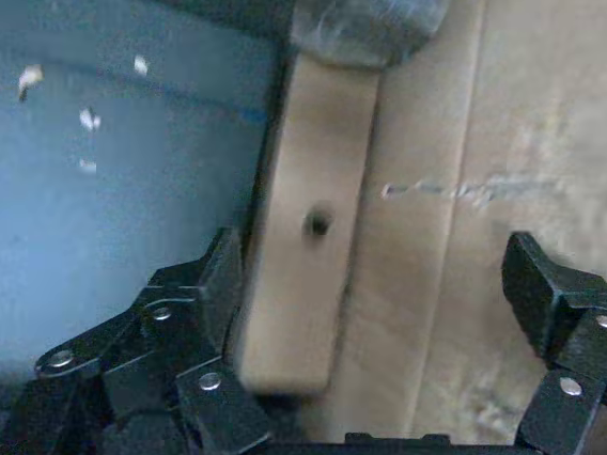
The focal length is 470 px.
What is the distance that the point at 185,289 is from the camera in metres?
0.12

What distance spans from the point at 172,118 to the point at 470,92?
0.542 ft

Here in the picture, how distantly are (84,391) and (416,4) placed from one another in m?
0.20

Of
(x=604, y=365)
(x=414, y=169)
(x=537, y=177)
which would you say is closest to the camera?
(x=604, y=365)

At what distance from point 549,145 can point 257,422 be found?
5.15 inches

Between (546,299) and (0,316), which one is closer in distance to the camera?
(546,299)

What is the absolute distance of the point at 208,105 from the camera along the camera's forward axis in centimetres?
26.8

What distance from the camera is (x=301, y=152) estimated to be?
0.26 m

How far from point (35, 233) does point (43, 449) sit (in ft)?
0.70

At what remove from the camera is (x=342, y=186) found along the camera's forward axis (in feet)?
0.88

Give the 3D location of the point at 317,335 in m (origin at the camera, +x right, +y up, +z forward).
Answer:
(0.009, -0.064, 0.276)

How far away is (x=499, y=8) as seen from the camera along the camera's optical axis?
180 millimetres

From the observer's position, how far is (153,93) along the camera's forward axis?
267 millimetres

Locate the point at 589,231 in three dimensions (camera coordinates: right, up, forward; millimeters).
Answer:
(86, -1, 132)

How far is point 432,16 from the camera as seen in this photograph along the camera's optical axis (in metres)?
0.21

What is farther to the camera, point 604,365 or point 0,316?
point 0,316

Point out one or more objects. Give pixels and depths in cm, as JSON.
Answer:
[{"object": "small flat cardboard box", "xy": [309, 270], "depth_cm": 27.1}]

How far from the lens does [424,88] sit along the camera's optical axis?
0.724ft
